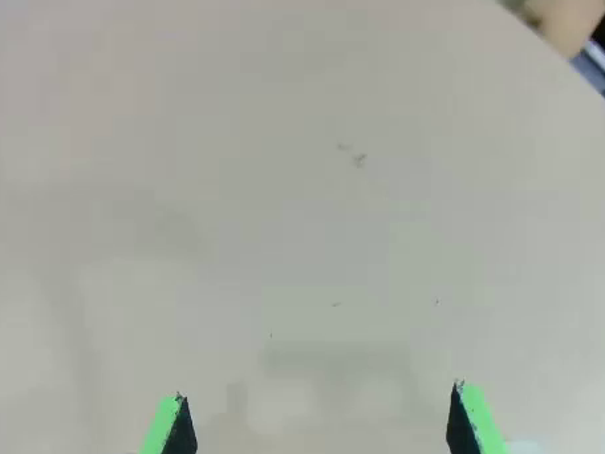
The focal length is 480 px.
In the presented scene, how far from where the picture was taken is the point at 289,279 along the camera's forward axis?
0.894ft

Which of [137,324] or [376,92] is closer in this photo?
[137,324]

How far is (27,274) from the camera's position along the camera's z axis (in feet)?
0.827

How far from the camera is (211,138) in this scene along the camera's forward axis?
0.284 meters

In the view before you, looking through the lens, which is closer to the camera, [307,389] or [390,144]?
[307,389]

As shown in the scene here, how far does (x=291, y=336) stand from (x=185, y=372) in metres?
0.063

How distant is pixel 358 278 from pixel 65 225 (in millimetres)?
176

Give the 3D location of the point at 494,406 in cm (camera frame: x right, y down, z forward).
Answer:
(12.0, 11.2, 27.1)

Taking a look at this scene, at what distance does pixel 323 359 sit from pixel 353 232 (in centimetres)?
7.5

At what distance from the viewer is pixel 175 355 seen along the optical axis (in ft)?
0.837

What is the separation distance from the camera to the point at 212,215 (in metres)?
0.274

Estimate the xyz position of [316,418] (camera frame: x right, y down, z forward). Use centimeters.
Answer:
(0.8, 10.8, 25.7)

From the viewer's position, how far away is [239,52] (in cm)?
29.9

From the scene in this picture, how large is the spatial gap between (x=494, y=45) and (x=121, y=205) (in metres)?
0.288

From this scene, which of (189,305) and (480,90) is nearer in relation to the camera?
(189,305)

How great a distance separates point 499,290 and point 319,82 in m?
0.175

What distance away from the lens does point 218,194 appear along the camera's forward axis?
277 millimetres

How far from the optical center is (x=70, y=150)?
0.271m

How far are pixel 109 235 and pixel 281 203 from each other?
0.103 m

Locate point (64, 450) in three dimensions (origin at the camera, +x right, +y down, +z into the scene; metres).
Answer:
(-0.138, 0.127, 0.233)

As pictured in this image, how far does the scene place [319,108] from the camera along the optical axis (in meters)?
0.298
